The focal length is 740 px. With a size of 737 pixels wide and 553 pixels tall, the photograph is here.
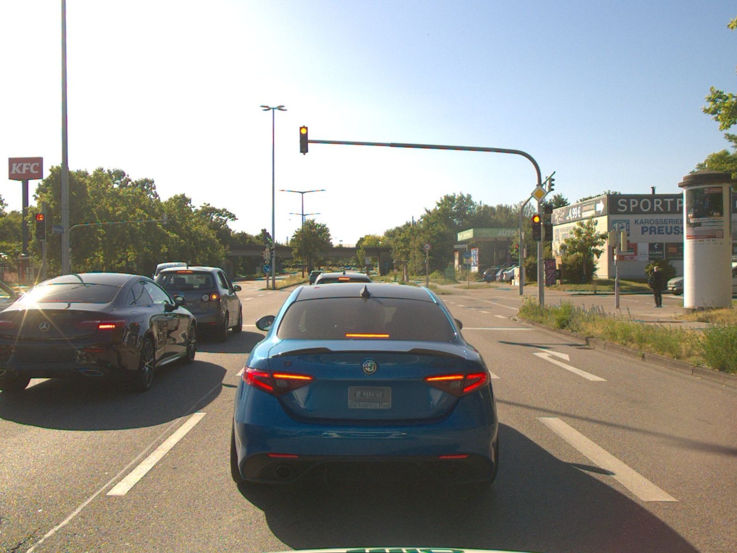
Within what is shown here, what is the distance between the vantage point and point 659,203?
5572 centimetres

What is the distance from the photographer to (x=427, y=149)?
964 inches

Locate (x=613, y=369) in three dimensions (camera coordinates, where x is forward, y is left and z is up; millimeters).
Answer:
(12455, -4099, -1475)

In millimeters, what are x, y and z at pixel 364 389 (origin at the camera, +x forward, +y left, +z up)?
(4536, 24, -656)

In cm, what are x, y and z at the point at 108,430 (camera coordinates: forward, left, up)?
(711, 249, -141)

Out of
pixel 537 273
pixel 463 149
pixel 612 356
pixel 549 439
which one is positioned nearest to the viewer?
pixel 549 439

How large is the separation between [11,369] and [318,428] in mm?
5330

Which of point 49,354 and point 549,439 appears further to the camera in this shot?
point 49,354

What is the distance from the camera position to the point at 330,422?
4.55 meters

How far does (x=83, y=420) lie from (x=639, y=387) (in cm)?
726

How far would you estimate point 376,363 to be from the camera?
456 centimetres

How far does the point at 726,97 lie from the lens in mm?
25211

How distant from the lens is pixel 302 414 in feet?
14.9

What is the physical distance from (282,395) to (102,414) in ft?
13.5

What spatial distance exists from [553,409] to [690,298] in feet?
53.8

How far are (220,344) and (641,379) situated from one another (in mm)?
8420

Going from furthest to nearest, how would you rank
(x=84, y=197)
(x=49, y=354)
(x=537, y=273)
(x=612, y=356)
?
1. (x=84, y=197)
2. (x=537, y=273)
3. (x=612, y=356)
4. (x=49, y=354)

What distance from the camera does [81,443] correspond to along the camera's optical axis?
665 centimetres

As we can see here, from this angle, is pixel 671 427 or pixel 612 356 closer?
pixel 671 427

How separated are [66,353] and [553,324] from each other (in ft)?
47.4

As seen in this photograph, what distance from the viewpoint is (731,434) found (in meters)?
7.40

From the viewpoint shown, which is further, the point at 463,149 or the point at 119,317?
the point at 463,149

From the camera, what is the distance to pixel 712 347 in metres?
11.5
